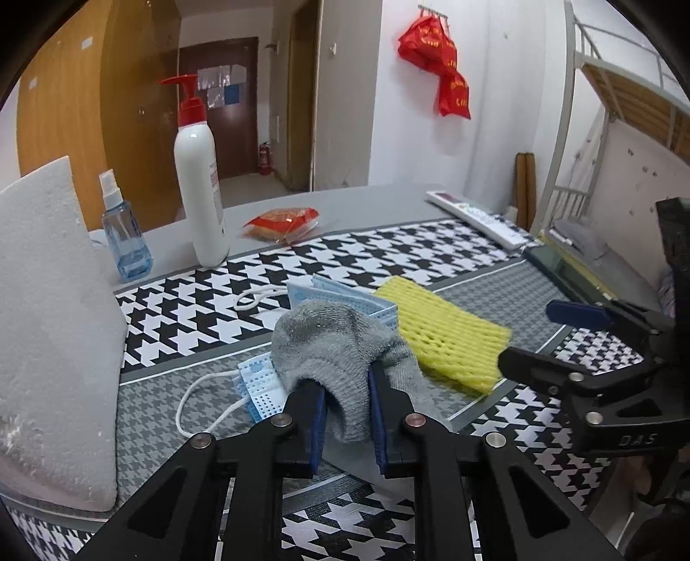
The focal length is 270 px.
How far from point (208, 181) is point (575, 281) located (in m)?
0.442

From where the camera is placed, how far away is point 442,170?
1.395 m

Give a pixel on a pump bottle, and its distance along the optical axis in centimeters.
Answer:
(200,190), 19.8 centimeters

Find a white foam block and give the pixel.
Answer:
[51, 324]

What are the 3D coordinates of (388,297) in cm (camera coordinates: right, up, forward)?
(3.2, 0.2, 20.4)

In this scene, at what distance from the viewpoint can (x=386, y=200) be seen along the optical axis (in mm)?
410

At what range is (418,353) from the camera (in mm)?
166

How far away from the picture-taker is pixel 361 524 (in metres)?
0.097

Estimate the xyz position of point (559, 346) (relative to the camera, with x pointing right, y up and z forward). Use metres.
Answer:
(0.199, -0.044, 0.188)

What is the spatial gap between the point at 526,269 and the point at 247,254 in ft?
1.117

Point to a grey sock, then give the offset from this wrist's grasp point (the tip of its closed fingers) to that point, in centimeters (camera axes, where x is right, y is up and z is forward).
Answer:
(331, 341), offset (-0.6, 1.7, -1.6)

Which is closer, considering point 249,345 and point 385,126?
point 249,345

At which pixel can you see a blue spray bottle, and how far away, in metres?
(124, 242), 0.209 metres

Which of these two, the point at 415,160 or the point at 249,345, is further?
the point at 415,160

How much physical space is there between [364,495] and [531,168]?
7.917ft

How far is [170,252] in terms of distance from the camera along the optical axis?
273 mm

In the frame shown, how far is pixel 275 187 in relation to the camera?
2.710m

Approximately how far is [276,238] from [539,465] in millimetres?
318

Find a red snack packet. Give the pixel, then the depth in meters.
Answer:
(282,220), 0.285 meters

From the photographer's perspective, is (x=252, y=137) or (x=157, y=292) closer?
(x=157, y=292)

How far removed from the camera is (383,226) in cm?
33.6

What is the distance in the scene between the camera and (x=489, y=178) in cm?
159.4
